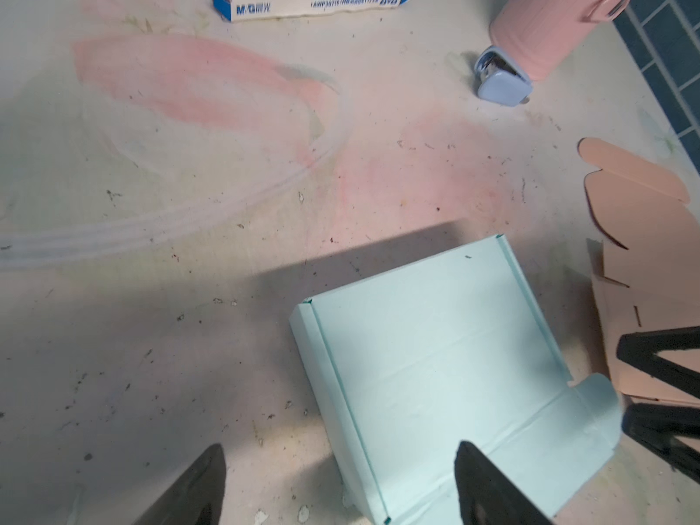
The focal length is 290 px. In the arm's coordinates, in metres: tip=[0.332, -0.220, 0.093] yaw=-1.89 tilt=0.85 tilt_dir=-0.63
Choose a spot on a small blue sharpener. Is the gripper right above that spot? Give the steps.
Small blue sharpener: at (505, 88)
Going straight down, the gripper lands at: (286, 431)
Offset right in the image ≈ 0.206 m
Offset up in the image ≈ 0.295 m
Image right, in the arm's axes = (cos(yaw), sin(yaw)) = (cos(-1.89), sin(-1.89)) = (-0.314, -0.949)
Image up, in the arm's axes = (-sin(yaw), cos(yaw)) = (0.949, -0.314)
Move = offset right × image right + offset up × image up = 0.206 × (-0.314, -0.949) + 0.295 × (0.949, -0.314) = (0.215, -0.288) m
New position = tip + move = (0.332, -0.220) + (0.215, -0.288) = (0.547, -0.508) m
Distance to move = √(0.215² + (-0.288)²) = 0.359 m
Lined up (within 0.02 m)? 0.359 ≥ 0.02, so no
